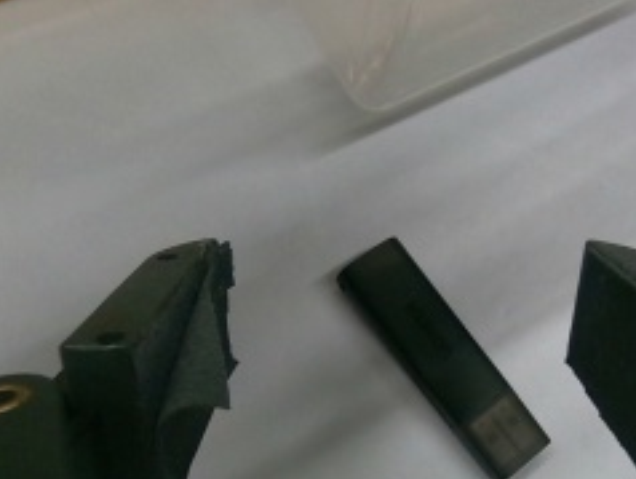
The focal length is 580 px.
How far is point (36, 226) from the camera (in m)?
0.140
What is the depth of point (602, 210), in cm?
16.0
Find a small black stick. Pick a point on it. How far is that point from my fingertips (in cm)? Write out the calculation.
Where the fingertips would meet: at (400, 293), depth ≈ 10.8 cm
Small black stick: at (444, 357), depth ≈ 13.3 cm
Forward = object depth - fingertip depth = 13.3 - 10.8 = 2.5 cm
Right of the fingertips ≈ 1.1 cm
Down from the fingertips ≈ 1.3 cm
Distance = √(forward² + right² + down²) = √(2.5² + 1.1² + 1.3²) = 3.0 cm
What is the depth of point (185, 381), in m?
0.088
